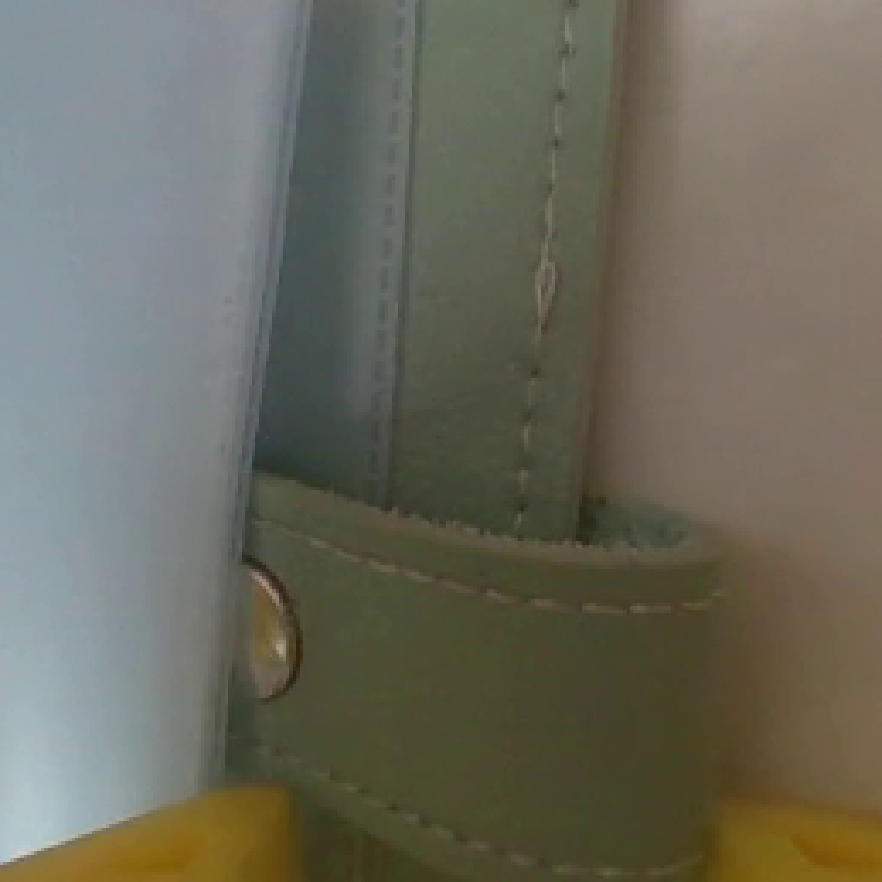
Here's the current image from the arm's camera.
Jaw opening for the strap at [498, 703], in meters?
0.026 m

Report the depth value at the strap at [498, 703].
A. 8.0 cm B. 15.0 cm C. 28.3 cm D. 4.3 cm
A.

